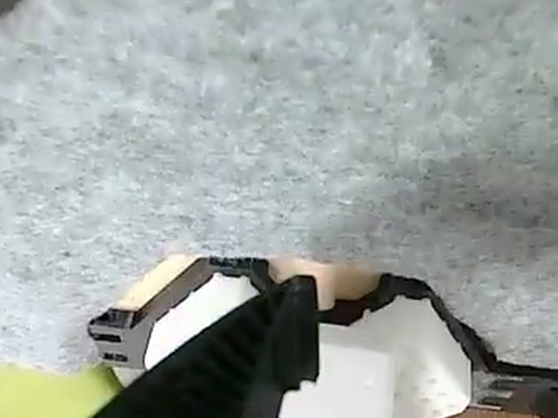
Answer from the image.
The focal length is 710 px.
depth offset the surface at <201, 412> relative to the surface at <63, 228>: -11 cm
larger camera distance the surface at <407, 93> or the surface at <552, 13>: The surface at <407, 93>
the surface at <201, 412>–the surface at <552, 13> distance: 9 cm
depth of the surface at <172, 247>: 21 cm
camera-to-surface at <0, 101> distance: 17 cm
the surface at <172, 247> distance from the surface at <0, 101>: 6 cm
